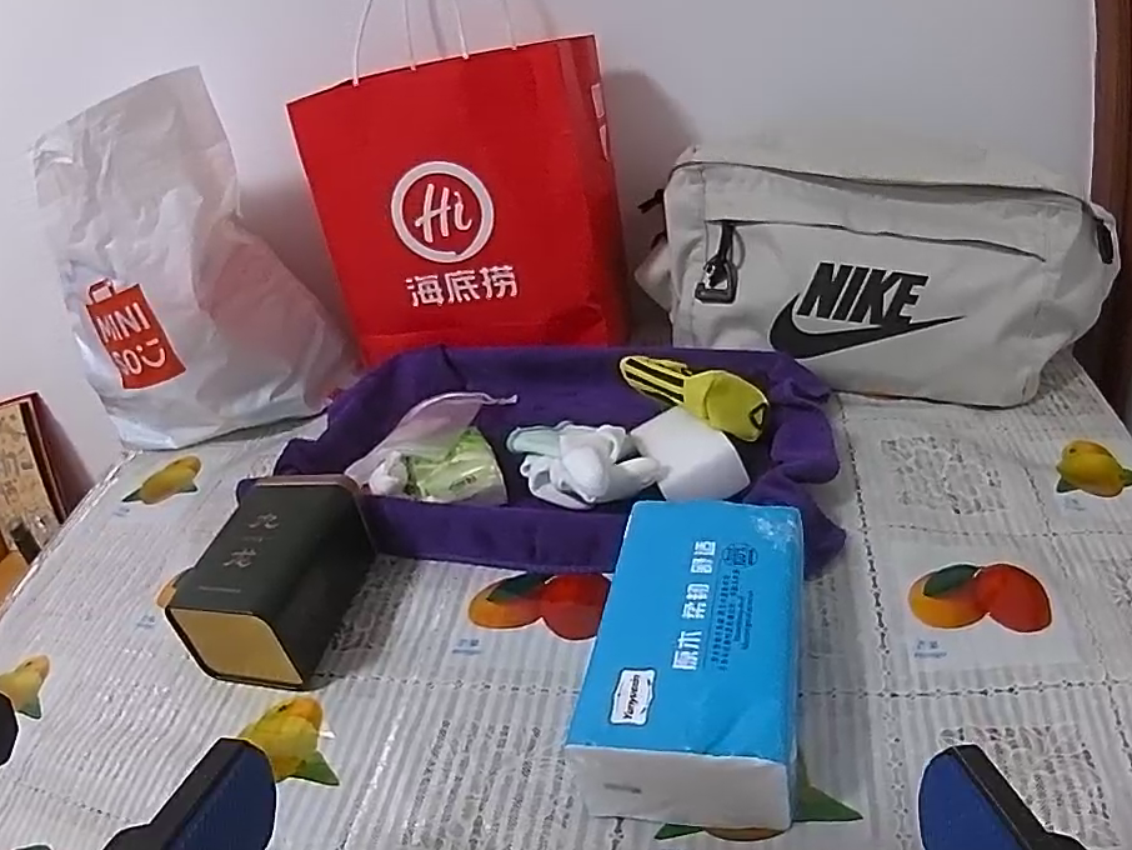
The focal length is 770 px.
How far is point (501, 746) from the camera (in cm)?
36.0
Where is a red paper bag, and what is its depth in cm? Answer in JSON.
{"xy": [460, 176], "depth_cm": 53.2}
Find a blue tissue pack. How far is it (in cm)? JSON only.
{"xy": [682, 729], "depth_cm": 28.5}
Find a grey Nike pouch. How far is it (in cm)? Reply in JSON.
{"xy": [926, 273], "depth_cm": 49.6}
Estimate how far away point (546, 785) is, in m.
0.339
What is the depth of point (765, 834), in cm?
30.2
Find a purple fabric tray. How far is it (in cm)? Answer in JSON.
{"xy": [565, 385], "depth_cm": 60.4}
